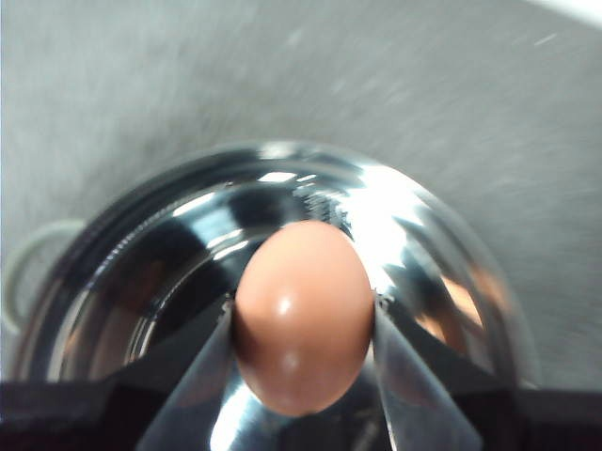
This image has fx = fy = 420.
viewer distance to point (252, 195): 23.3 cm.
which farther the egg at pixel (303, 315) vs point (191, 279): Point (191, 279).
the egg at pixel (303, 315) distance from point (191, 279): 16.3 cm.
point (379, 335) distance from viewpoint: 11.7 cm.
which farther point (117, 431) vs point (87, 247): Point (87, 247).
